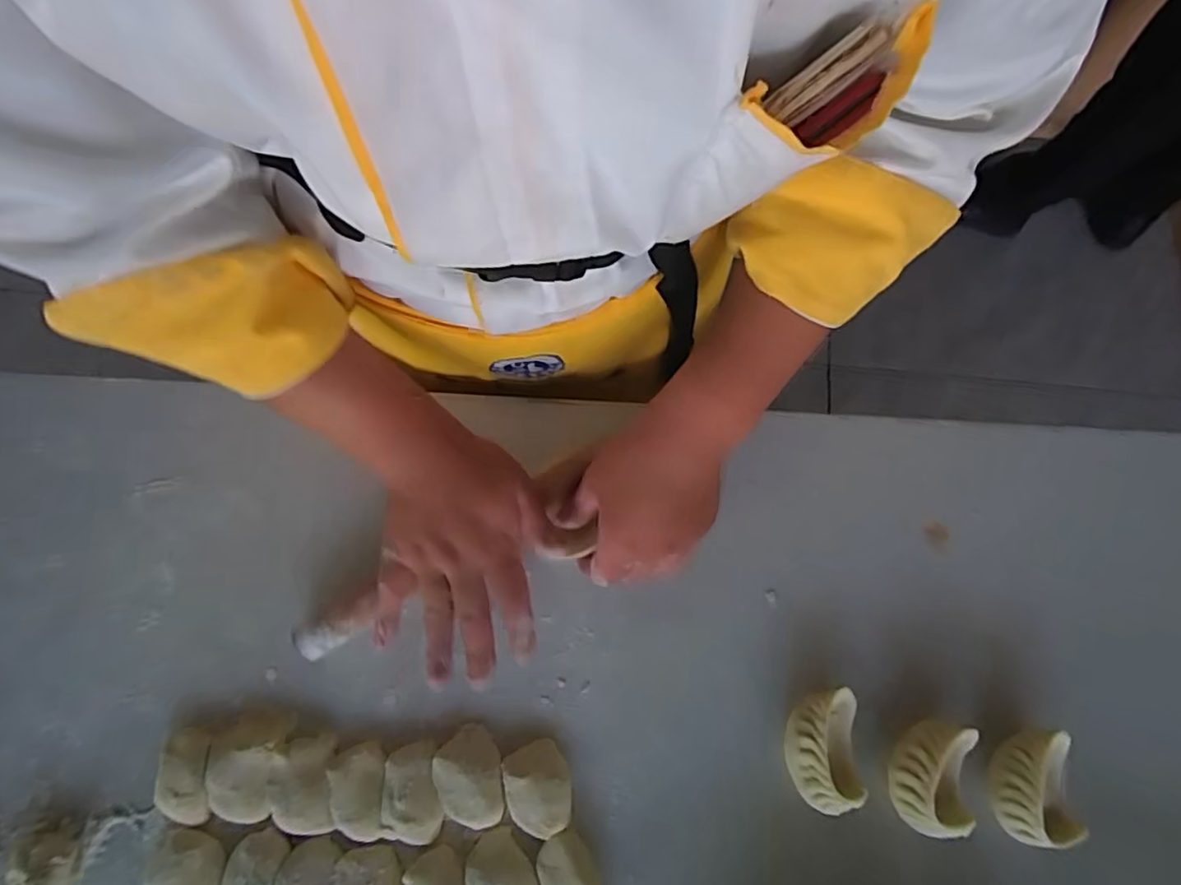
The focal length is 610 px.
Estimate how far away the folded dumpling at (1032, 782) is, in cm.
36.7
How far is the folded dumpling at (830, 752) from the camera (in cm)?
37.9
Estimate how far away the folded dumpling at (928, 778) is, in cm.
37.0
